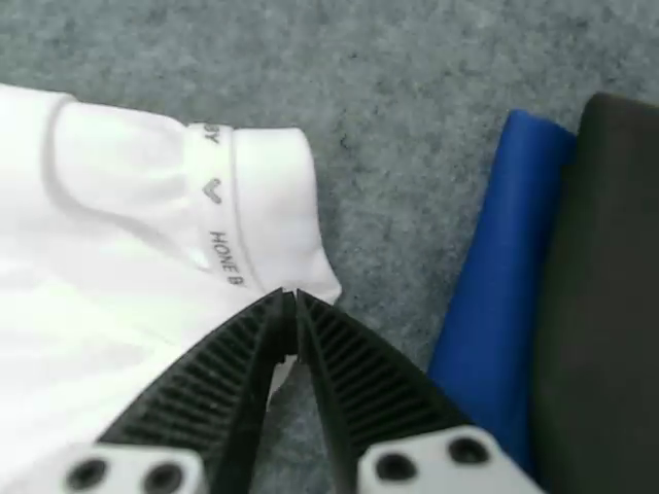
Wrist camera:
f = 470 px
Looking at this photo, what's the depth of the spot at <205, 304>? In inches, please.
Approximately 4.9 in.

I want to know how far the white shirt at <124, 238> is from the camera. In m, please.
It's roughly 0.120 m from the lens.

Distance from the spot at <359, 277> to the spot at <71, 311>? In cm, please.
Straight line: 7.6 cm.

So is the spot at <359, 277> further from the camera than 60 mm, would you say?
Yes.

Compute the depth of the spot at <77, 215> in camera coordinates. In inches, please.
Looks like 4.6 in.

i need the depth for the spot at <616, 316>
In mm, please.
That's 105 mm.

